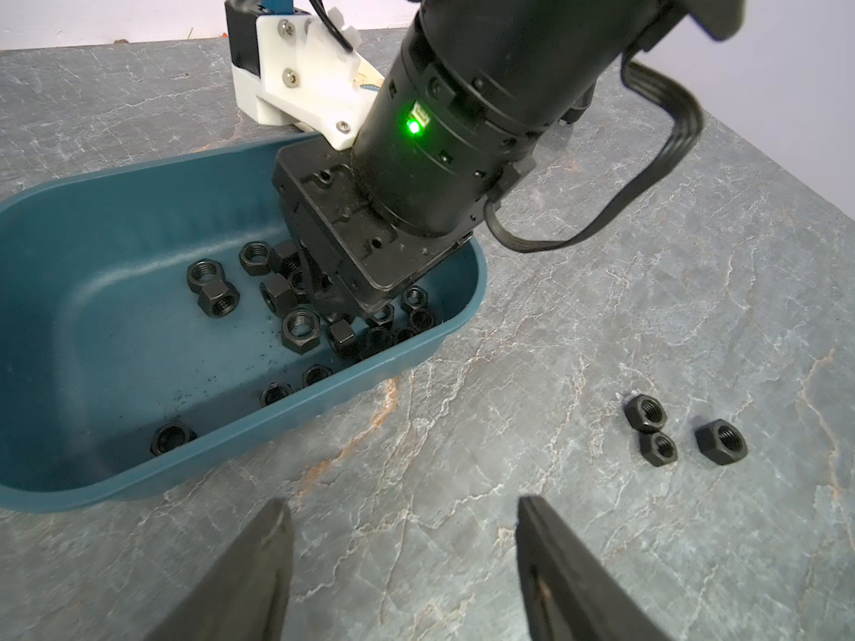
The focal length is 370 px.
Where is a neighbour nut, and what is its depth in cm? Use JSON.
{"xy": [280, 298], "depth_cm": 23.0}
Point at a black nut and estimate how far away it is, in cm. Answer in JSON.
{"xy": [302, 325], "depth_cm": 24.2}
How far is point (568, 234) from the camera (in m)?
0.343
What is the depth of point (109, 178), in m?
0.204
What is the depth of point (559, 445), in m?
0.236
